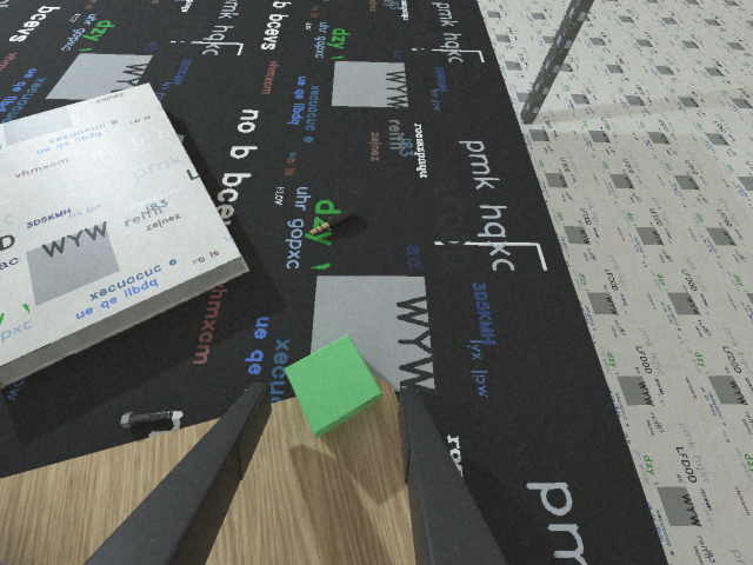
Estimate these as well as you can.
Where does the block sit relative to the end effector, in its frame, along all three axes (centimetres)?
left: 0.1, then up: 0.6, then forward: 0.2
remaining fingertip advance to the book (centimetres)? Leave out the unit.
6.8
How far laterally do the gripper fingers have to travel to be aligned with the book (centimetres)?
left: 14.8
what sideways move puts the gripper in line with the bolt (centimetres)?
left: 9.5
